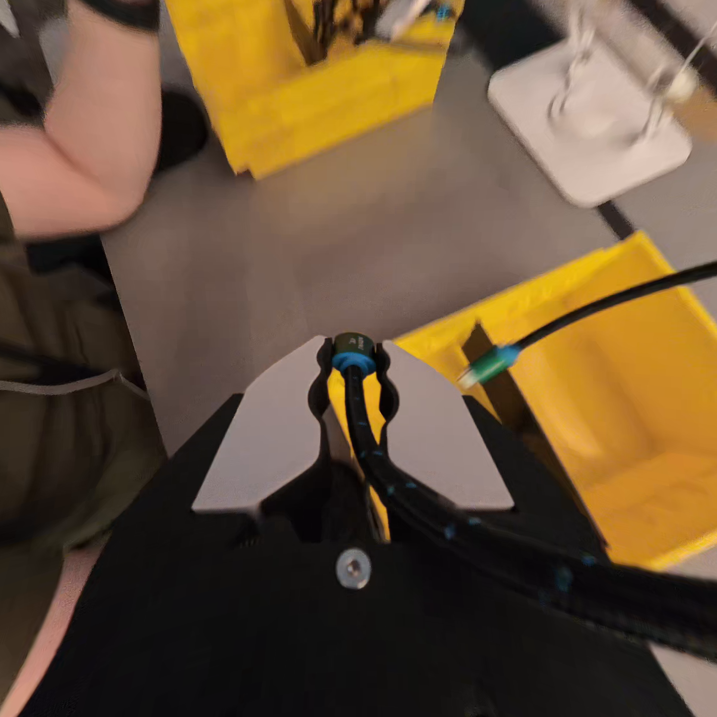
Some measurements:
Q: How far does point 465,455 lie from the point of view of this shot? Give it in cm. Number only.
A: 7.5
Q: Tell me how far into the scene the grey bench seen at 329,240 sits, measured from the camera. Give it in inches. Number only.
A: 14.9
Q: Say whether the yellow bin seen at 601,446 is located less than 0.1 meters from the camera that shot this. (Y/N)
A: N
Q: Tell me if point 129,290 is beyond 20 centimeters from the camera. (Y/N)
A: Y
